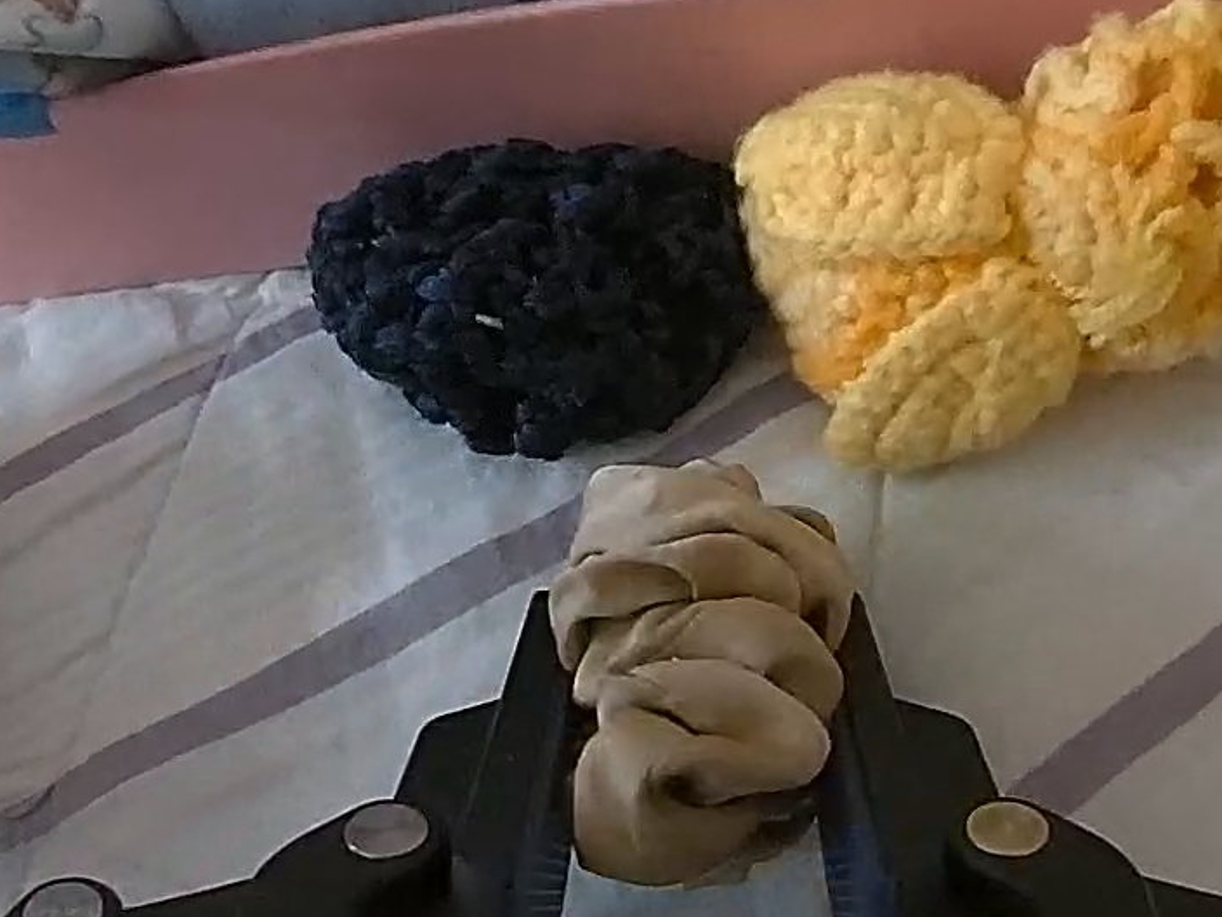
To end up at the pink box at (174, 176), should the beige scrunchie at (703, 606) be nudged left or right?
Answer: Left.
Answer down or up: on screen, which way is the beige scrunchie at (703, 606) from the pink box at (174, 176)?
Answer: Down.
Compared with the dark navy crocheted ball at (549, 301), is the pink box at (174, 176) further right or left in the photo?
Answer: Left.
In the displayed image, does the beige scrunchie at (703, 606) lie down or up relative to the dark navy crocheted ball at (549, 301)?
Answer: Down.
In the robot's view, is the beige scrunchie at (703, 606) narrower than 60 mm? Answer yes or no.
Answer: Yes.
